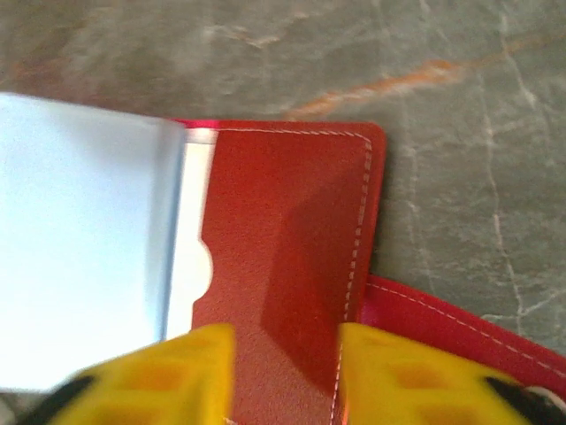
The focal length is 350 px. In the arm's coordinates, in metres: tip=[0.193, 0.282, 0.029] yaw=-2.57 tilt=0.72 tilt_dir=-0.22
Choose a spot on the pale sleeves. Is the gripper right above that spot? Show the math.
Pale sleeves: at (79, 240)
Where the gripper would land: (304, 330)
Offset right in the picture ≈ -0.074 m
Offset up in the picture ≈ 0.025 m
Picture right, in the arm's axes = (cos(yaw), sin(yaw)) = (cos(-2.57), sin(-2.57)) = (-0.841, -0.541)
Picture up, in the arm's axes = (-sin(yaw), cos(yaw)) = (0.541, -0.841)
Move = offset right * picture right + offset up * picture up = -0.074 * (-0.841, -0.541) + 0.025 * (0.541, -0.841) = (0.076, 0.019) m
Goal = tip + move = (0.193, 0.282) + (0.076, 0.019) = (0.269, 0.301) m
Length of the move = sqrt(0.076^2 + 0.019^2) = 0.078 m
Lined up (within 0.02 m)? 0.078 >= 0.02, so no
